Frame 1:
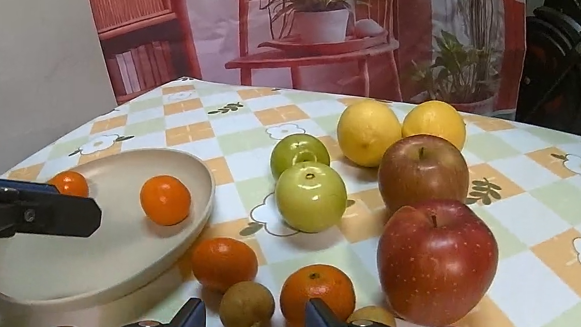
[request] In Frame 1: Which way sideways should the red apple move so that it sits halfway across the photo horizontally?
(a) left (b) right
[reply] a
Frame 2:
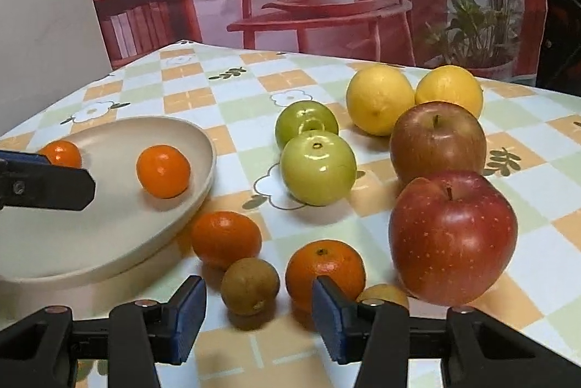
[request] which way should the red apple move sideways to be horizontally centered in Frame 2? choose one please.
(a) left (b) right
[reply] a
